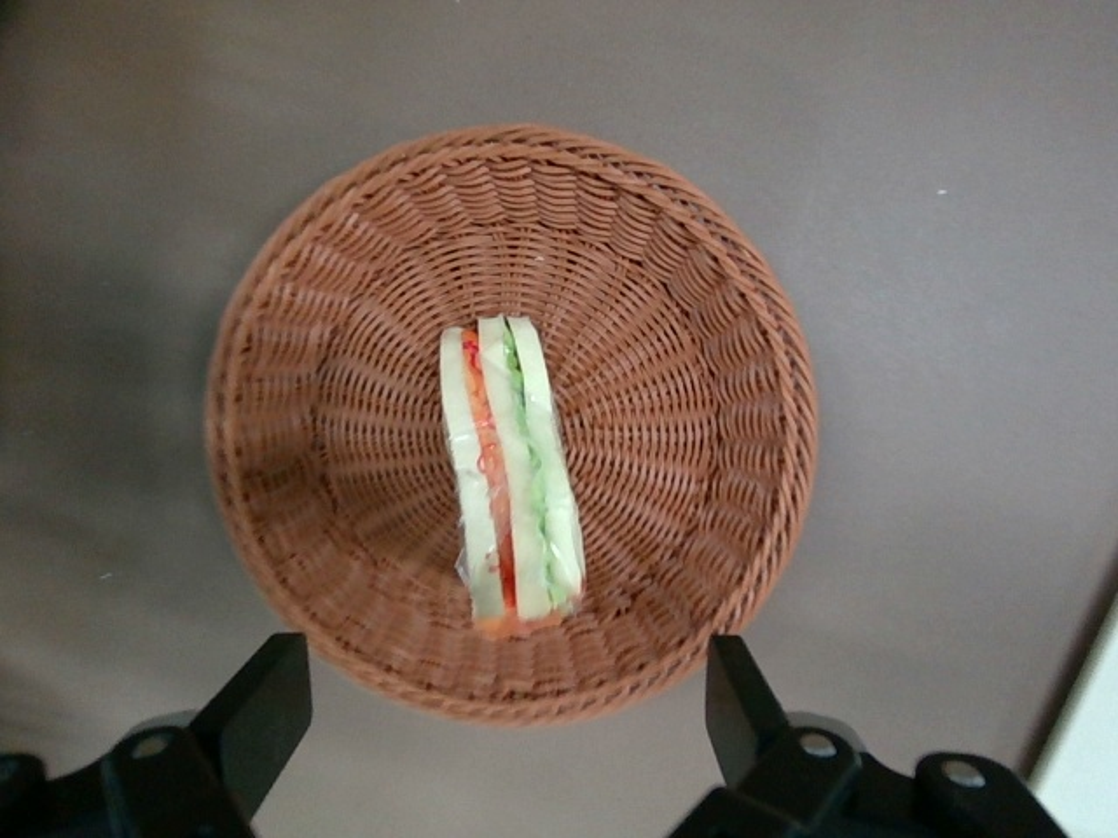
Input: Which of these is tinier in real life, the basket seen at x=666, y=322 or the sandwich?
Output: sandwich
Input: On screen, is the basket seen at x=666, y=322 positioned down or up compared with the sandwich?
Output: up
